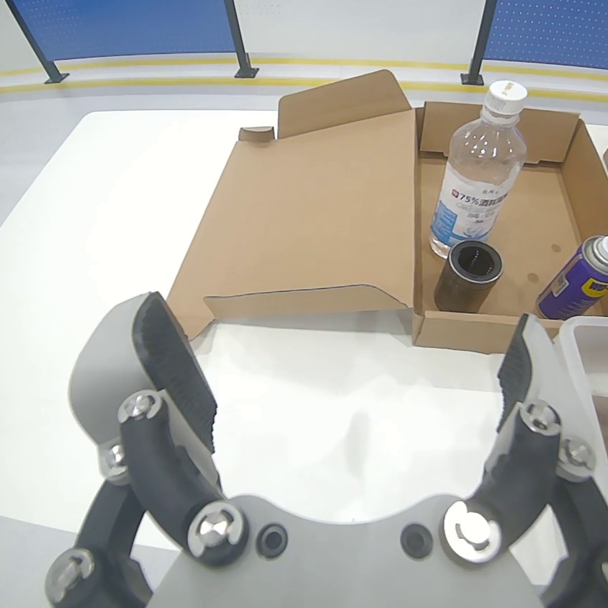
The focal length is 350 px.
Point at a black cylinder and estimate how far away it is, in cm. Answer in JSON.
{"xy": [474, 267], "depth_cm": 33.8}
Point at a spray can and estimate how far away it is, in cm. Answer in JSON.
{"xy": [601, 262], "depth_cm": 28.1}
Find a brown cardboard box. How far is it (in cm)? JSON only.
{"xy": [317, 217], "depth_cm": 39.1}
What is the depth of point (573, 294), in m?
0.315
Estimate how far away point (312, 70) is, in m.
2.239
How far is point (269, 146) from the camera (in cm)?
50.8
